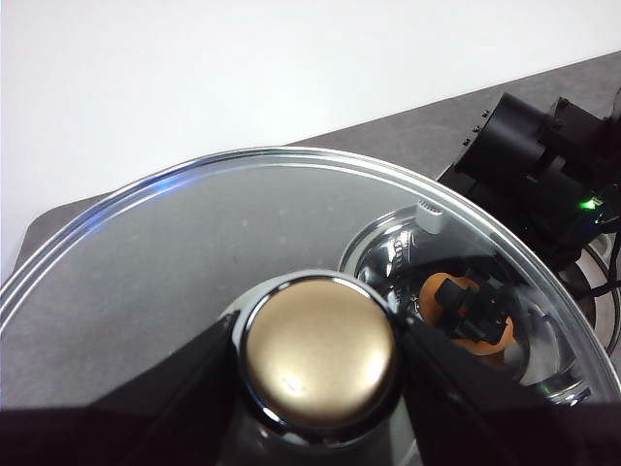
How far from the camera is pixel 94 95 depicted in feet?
2.352

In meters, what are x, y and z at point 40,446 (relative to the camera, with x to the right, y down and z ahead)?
(-0.033, 0.025, 0.053)

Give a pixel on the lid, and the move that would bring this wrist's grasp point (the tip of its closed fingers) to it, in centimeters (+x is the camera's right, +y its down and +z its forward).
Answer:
(194, 242), offset (-19.4, -1.4, 56.1)

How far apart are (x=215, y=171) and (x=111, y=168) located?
2.088 ft

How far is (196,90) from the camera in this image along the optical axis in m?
0.756

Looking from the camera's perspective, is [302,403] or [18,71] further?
[18,71]

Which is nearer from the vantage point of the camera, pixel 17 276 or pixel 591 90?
pixel 17 276

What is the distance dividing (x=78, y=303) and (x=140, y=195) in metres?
0.463

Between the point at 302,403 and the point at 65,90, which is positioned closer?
the point at 302,403

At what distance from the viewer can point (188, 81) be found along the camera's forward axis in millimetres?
744

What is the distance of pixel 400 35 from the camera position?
0.797 m

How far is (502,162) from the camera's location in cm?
30.8

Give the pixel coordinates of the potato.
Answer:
(438, 289)

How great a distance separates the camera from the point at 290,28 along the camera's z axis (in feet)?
2.415

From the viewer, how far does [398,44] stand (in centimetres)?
80.7

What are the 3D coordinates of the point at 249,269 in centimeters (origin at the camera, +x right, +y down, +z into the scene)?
(-9.7, 5.0, 62.5)

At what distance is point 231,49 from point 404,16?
0.308 m

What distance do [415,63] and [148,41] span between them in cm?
47.4

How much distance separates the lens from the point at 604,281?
1.265ft
